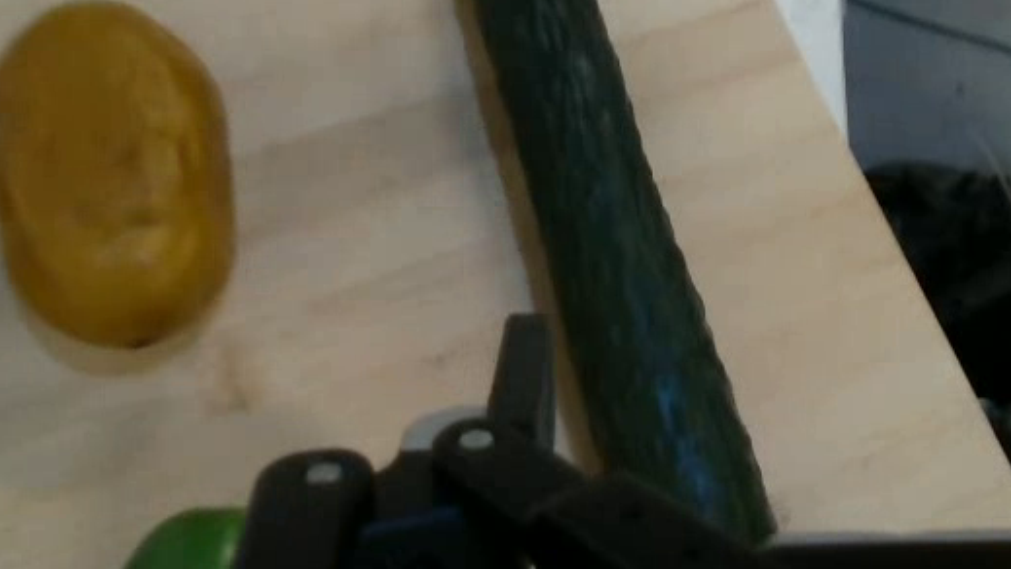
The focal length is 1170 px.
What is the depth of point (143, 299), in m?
0.28
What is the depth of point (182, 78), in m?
0.30
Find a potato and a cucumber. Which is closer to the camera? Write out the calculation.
Potato: at (112, 176), depth ≈ 28.2 cm
Cucumber: at (589, 205), depth ≈ 31.7 cm
Depths: 28.2 < 31.7
Closer: potato
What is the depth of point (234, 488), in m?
0.31
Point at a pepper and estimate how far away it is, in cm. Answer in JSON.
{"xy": [170, 566], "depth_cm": 25.4}
